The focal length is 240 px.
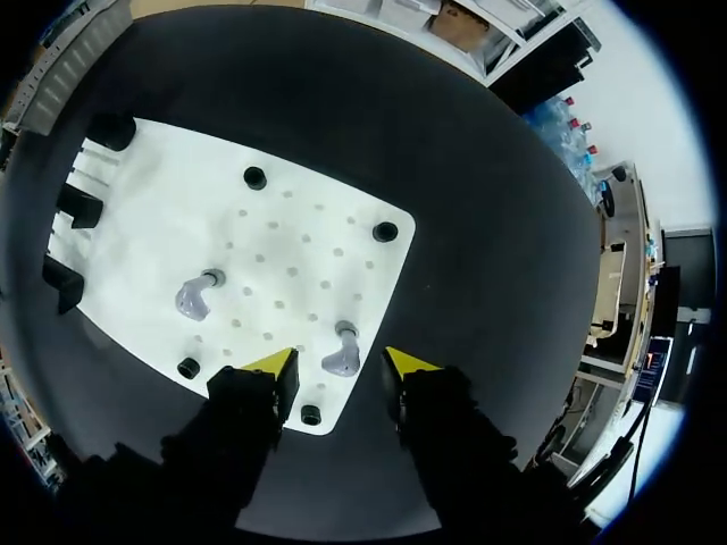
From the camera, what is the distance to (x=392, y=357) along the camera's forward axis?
0.312 feet

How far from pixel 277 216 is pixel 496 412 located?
26.2cm

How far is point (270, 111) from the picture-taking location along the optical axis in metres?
0.132

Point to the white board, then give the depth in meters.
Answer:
[285,227], 0.130 meters

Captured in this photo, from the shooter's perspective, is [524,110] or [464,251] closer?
[464,251]

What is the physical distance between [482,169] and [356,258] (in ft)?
0.435

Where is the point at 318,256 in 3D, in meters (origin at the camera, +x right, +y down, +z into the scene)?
(-0.017, -0.005, 0.133)

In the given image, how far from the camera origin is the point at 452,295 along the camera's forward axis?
0.516 feet

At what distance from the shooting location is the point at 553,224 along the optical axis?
0.622 ft

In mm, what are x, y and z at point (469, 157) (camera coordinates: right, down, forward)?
(97, -87, 163)

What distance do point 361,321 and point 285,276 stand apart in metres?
0.051

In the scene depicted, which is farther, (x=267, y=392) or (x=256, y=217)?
(x=256, y=217)

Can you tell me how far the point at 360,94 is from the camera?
144 millimetres

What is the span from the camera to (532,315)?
0.588 ft

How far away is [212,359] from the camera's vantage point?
12.0 centimetres

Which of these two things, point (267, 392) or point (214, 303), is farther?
point (214, 303)

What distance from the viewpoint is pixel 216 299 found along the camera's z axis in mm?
121

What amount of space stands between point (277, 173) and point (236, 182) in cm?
2.5
